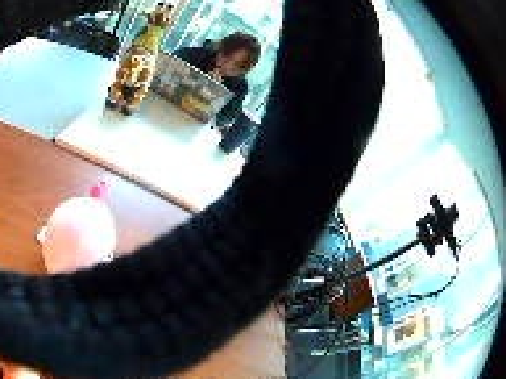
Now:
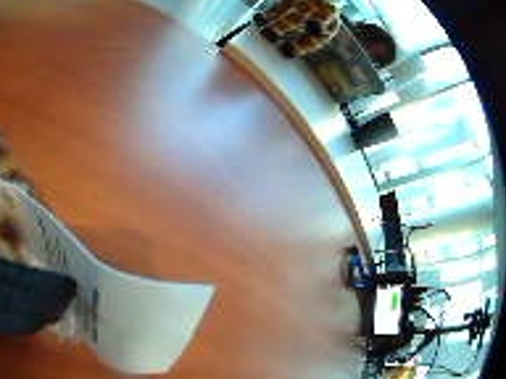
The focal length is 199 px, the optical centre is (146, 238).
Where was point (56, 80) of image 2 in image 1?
out of view
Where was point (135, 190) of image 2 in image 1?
out of view
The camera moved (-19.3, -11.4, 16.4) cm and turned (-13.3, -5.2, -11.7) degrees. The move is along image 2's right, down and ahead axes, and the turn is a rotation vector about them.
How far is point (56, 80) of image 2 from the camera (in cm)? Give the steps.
Match in image 1: out of view, so can't triangulate
Depth by eye ≈ 9.5 cm
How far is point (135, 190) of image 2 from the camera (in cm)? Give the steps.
Match in image 1: out of view, so can't triangulate
Depth by eye ≈ 10.4 cm
